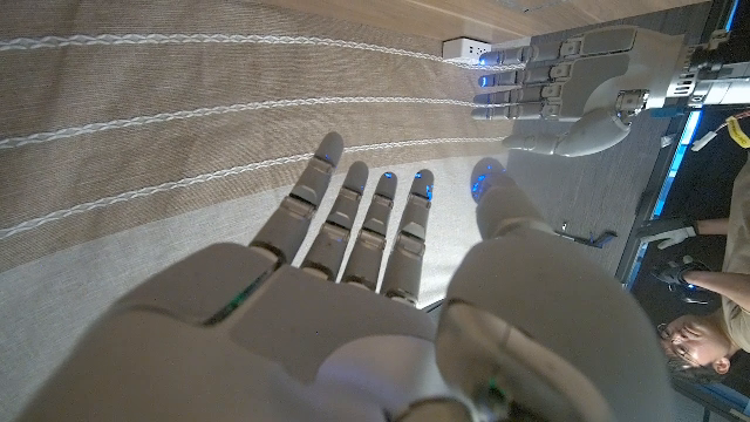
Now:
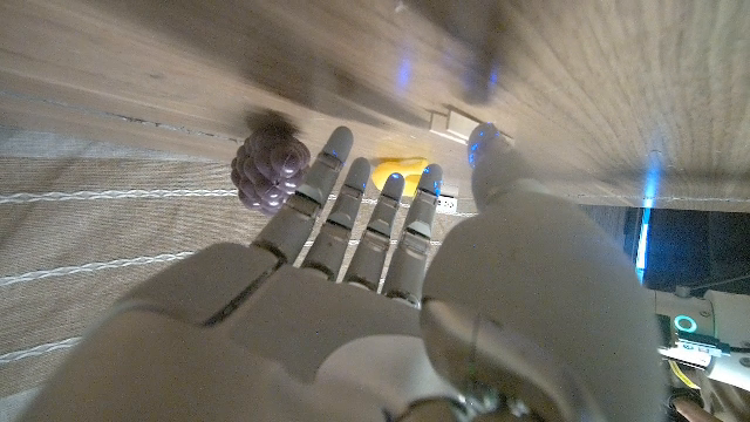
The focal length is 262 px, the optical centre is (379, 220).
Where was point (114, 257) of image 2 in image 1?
[157, 110]
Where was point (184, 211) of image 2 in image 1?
[208, 60]
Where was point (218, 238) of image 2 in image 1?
[247, 92]
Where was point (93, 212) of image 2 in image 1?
[122, 60]
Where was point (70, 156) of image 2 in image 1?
out of view
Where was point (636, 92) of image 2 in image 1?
out of view
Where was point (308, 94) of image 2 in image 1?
out of view
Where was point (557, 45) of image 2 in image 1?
out of view
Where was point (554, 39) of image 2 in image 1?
out of view
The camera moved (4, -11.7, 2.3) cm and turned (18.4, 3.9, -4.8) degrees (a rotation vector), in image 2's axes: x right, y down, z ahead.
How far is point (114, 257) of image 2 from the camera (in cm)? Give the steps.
Same point in image 1: (157, 110)
Lens distortion: small, but non-square pixels can throw off triangulation
Depth ≈ 43.8 cm
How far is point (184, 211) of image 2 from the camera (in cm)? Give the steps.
Same point in image 1: (208, 60)
Lens distortion: small, but non-square pixels can throw off triangulation
Depth ≈ 48.9 cm
